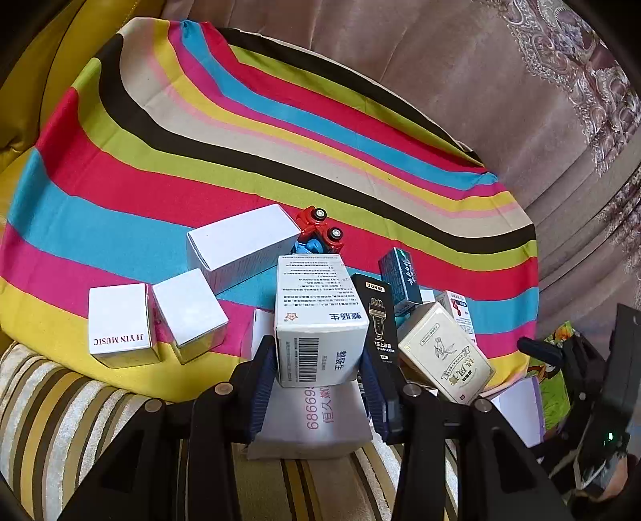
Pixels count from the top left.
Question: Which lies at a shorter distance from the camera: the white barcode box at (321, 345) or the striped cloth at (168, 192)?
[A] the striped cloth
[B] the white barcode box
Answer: [B] the white barcode box

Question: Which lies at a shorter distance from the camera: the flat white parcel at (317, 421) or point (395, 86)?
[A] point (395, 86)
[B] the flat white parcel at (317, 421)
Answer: [B] the flat white parcel at (317, 421)

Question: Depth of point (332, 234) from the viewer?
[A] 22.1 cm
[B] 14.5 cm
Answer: [A] 22.1 cm

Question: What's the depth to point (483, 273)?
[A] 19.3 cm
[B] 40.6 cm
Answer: [B] 40.6 cm

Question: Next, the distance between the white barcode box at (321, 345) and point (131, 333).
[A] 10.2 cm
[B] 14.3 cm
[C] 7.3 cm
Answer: [A] 10.2 cm

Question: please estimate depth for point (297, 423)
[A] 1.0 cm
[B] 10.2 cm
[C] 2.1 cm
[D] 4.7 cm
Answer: [B] 10.2 cm

